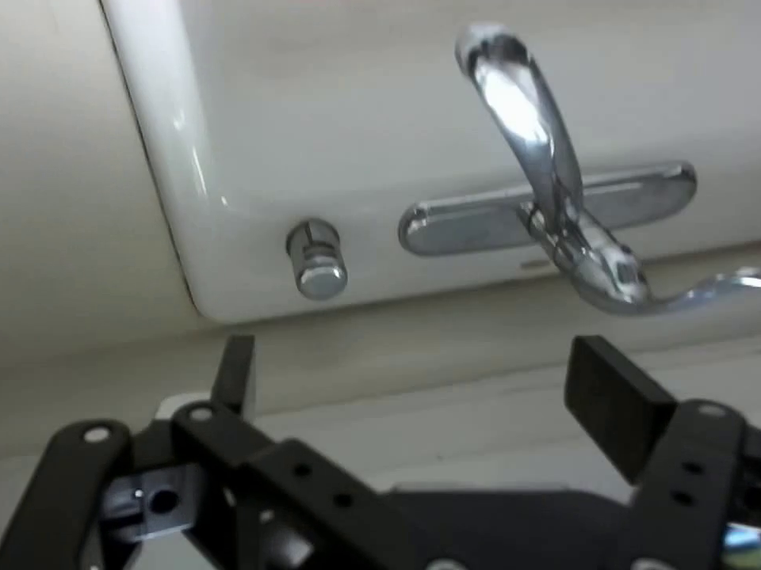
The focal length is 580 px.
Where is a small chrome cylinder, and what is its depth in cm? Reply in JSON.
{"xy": [318, 260], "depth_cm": 44.3}
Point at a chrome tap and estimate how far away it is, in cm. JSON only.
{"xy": [555, 191], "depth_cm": 35.0}
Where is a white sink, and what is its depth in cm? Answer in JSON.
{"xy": [348, 87], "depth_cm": 40.9}
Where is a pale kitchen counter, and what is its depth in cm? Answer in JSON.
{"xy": [31, 205], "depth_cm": 43.6}
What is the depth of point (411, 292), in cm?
53.6
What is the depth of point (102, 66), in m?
0.38
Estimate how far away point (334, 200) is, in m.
0.46
